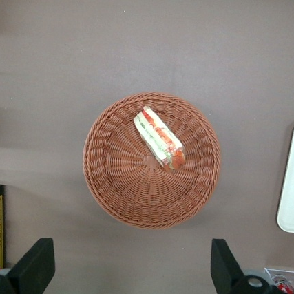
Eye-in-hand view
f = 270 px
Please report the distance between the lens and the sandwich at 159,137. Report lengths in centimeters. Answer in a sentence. Looking through the camera, the sandwich at 159,137 is about 52.1cm away.
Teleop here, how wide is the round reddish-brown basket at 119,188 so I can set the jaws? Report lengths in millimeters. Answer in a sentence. In reality, the round reddish-brown basket at 119,188 is 292mm wide.
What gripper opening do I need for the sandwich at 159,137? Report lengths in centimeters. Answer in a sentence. The estimated width of the sandwich at 159,137 is 5.4cm.
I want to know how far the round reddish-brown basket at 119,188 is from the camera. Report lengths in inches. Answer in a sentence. Along the camera's viewing axis, the round reddish-brown basket at 119,188 is 24.2in out.
